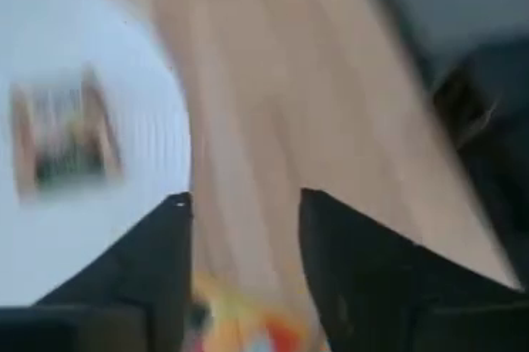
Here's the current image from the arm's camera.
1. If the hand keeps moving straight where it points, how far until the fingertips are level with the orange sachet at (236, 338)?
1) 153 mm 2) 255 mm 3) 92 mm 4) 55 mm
3
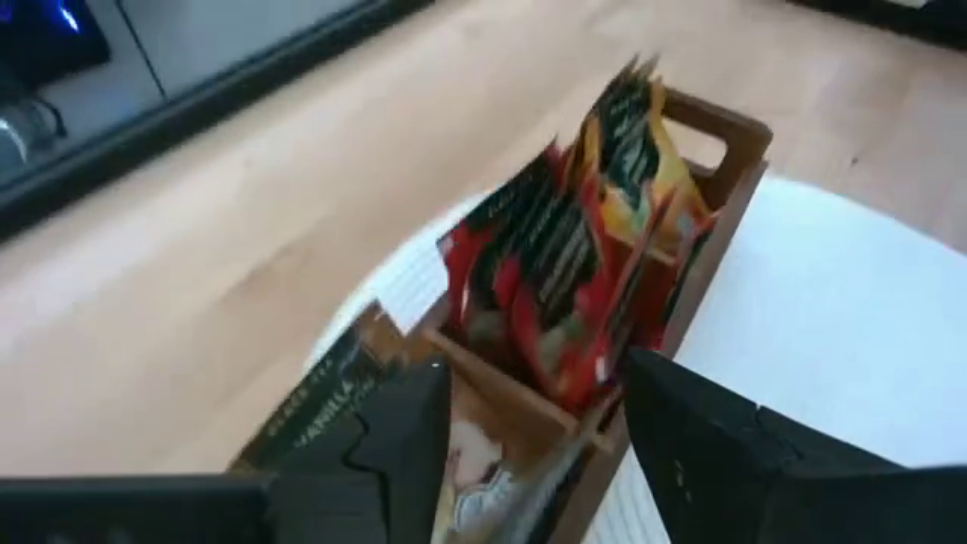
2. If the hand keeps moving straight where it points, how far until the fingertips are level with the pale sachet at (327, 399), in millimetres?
11 mm
